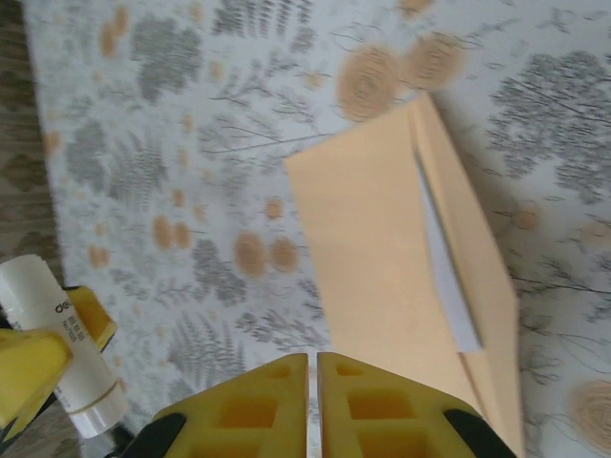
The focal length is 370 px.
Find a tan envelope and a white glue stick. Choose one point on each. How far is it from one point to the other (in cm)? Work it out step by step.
Tan envelope: at (355, 181), depth ~ 24.8 cm
White glue stick: at (34, 302), depth ~ 17.1 cm
Offset in the image plane ~ 17.1 cm
Depth offset = 24.8 - 17.1 = 7.7 cm
Distance = sqrt(offset in the image plane**2 + depth offset**2) = sqrt(17.1**2 + 7.7**2) = 18.8 cm
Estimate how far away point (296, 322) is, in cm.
30.5
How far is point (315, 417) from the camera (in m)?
0.307
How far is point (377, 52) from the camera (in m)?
0.226
